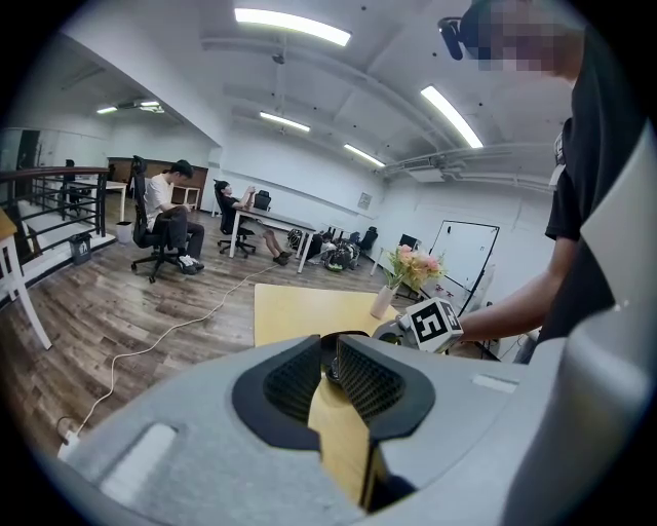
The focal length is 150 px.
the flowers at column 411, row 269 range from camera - 0.45 m
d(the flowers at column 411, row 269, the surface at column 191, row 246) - 2.37 m
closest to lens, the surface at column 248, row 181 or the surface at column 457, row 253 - the surface at column 457, row 253
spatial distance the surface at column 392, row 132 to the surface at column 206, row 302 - 4.90 m
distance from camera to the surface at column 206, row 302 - 1.24 m
